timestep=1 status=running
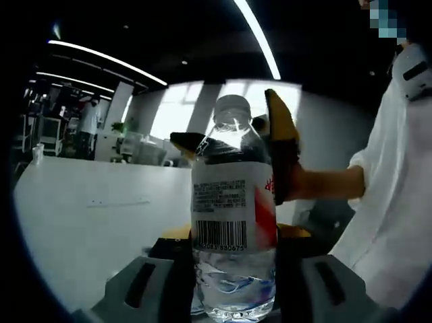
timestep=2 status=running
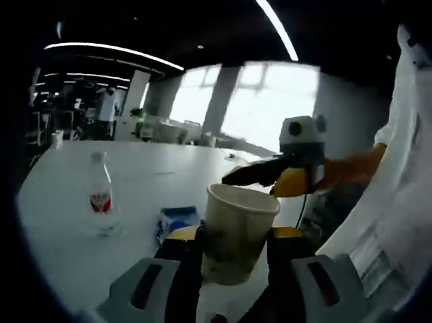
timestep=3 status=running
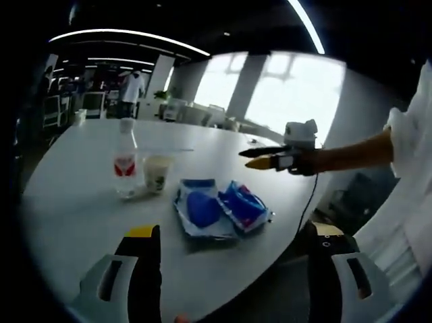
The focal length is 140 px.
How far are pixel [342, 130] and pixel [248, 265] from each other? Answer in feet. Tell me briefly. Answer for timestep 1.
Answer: Estimated: 9.1ft.
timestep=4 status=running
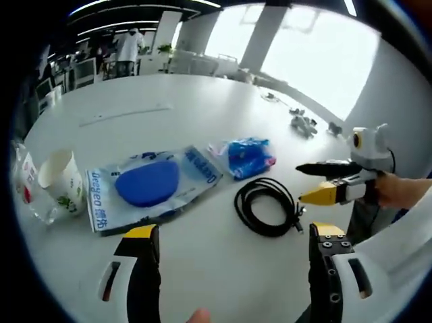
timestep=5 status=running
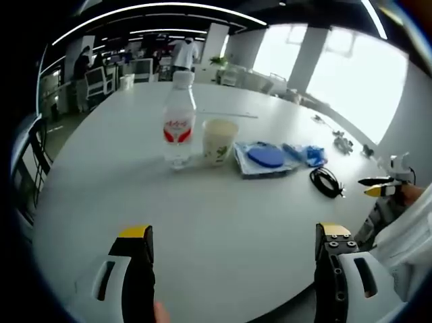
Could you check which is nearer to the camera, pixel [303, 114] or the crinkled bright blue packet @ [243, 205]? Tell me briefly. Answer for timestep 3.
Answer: Should be the crinkled bright blue packet @ [243, 205].
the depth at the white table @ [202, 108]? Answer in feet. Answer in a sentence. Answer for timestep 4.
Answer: The camera is 1.5ft from the white table @ [202, 108].
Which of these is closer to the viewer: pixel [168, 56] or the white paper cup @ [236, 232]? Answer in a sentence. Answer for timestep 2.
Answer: The closer one is the white paper cup @ [236, 232].
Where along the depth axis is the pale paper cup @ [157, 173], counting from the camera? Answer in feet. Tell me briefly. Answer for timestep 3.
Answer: Somewhere near 0.9ft.
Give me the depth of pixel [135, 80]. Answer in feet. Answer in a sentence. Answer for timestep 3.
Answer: The camera is 6.0ft from pixel [135, 80].
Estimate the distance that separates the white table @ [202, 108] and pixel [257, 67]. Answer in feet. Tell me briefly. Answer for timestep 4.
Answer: Around 8.3ft.
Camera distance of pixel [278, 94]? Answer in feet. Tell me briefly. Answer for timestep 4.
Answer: Approximately 4.3ft.
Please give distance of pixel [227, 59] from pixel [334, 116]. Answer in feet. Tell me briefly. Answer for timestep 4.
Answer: Best guess: 6.0ft.
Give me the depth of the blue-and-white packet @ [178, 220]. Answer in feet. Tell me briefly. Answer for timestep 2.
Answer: About 1.1ft.
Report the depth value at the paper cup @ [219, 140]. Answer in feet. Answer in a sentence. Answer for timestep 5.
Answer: I'd estimate 0.8ft.
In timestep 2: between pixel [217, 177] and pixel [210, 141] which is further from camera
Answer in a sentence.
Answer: It would be pixel [210, 141].
